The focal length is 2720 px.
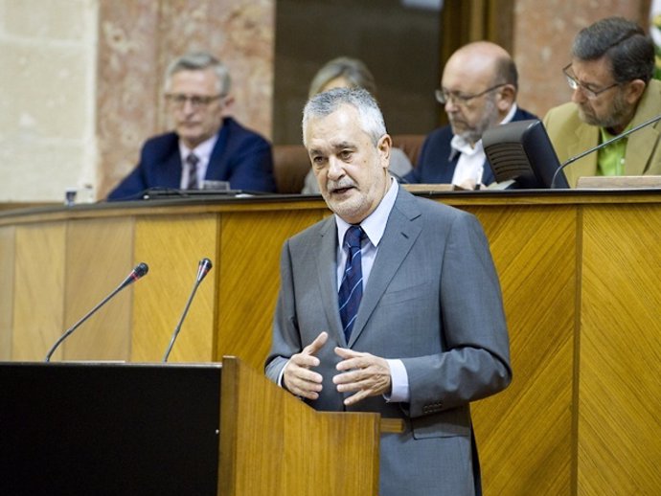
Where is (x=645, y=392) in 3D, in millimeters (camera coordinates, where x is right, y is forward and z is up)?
(973, 8398, -446)

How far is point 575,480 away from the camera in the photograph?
8508 millimetres

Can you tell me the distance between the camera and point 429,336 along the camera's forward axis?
7.14m

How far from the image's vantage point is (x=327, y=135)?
7.36 meters

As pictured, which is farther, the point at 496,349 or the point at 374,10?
the point at 374,10

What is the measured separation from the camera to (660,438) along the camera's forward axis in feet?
27.4

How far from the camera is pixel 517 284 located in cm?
887

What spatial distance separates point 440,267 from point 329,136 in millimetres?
489

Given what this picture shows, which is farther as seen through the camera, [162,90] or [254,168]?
[162,90]

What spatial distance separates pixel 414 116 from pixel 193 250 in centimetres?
746

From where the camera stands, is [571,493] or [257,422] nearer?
[257,422]

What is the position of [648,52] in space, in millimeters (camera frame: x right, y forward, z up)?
(1217, 10406, 751)

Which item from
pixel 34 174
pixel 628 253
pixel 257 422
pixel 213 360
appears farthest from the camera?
pixel 34 174

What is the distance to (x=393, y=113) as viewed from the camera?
1773 cm

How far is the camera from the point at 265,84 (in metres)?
16.0

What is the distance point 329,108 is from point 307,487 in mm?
1285

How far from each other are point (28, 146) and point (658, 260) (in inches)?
316

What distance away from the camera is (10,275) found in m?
12.7

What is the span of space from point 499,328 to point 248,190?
5989mm

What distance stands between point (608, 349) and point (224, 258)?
2199 millimetres

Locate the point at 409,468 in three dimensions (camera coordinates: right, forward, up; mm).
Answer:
(203, 6969, -567)

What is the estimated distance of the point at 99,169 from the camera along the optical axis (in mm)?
15867

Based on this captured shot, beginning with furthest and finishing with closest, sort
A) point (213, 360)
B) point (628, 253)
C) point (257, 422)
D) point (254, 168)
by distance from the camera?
point (254, 168) > point (213, 360) > point (628, 253) > point (257, 422)
